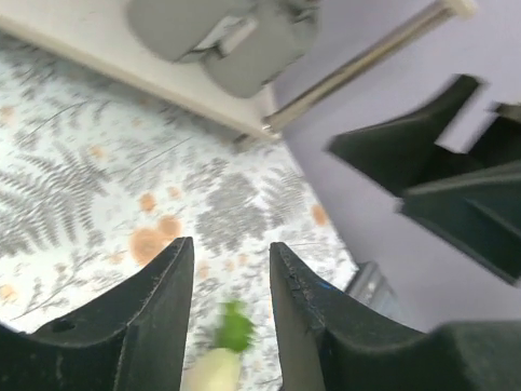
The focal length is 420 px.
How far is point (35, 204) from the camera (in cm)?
40.0
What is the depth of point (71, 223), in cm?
41.9
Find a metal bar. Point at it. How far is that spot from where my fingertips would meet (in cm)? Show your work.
Where the fingertips would meet: at (230, 249), depth ≈ 14.9 cm
Metal bar: at (438, 11), depth ≈ 44.6 cm
Forward = object depth − fingertip depth = 44.6 − 14.9 = 29.7 cm
Right of the fingertips ≈ 21.9 cm
Down from the fingertips ≈ -21.7 cm
Total distance = √(forward² + right² + down²) = √(29.7² + 21.9² + (-21.7)²) = 42.8 cm
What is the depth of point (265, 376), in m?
0.517
